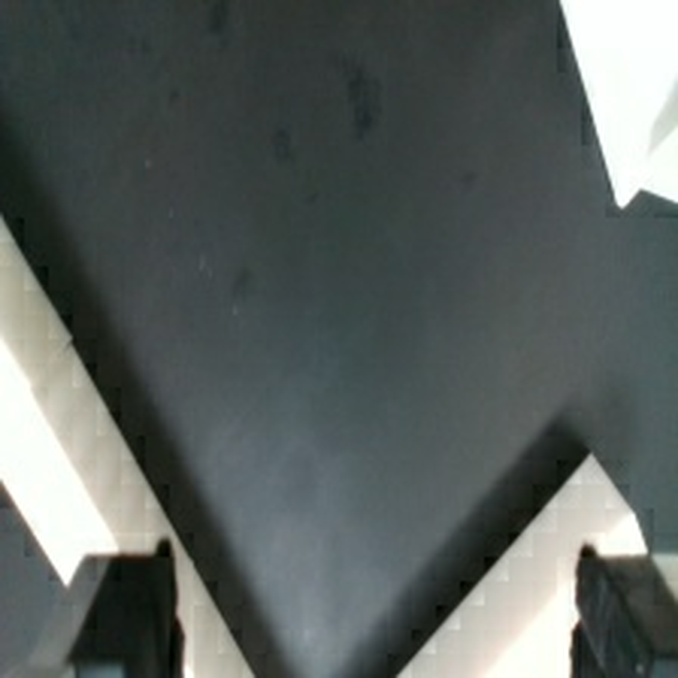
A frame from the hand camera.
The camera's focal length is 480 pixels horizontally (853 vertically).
Compare the spot at pixel x=28, y=243 with the spot at pixel x=352, y=582: which one is closer to the camera?
spot at pixel x=28, y=243
Estimate the camera's range to the spot at pixel x=431, y=134. Give it in millimetres. Number only.
181
Nearer to camera: the spot at pixel x=19, y=367, or the spot at pixel x=609, y=261?
spot at pixel x=19, y=367
The spot at pixel x=431, y=134 and the spot at pixel x=28, y=243: distance in millimetres? Number only.
153
